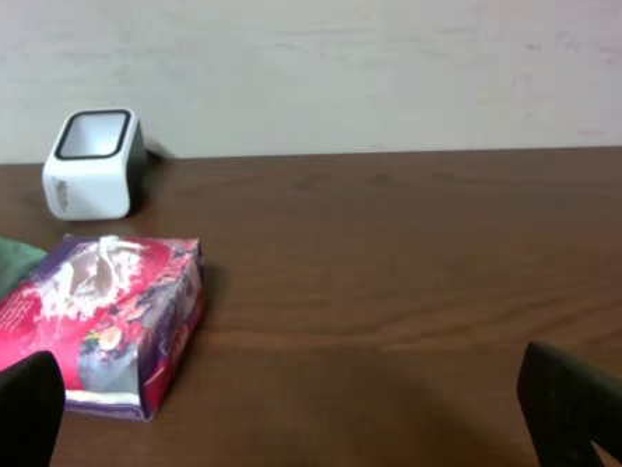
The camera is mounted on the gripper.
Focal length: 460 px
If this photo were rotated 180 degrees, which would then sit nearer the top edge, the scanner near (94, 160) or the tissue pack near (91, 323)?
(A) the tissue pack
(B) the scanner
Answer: (A) the tissue pack
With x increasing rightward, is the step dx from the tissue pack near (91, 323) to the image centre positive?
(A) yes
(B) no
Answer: (A) yes
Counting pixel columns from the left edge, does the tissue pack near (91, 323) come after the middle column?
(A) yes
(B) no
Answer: (B) no
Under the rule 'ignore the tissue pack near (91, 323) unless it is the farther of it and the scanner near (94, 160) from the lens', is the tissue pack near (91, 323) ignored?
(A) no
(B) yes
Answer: (B) yes
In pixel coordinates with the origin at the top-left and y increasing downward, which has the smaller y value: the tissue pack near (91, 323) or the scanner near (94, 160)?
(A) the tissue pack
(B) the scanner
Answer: (B) the scanner
